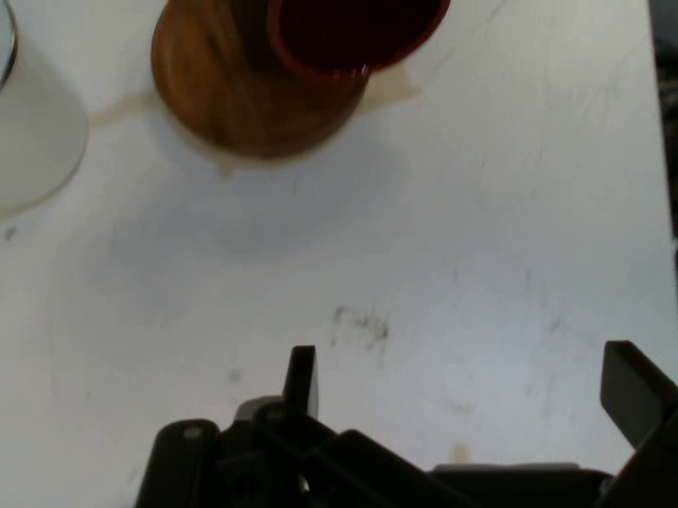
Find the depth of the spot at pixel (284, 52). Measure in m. 0.341 m
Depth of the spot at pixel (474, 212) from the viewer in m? 0.393 m
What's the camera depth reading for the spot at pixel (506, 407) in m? 0.360 m
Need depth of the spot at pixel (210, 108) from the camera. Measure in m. 0.404 m
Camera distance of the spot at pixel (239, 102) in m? 0.405 m
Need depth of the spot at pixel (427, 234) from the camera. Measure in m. 0.391 m
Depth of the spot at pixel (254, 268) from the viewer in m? 0.394 m
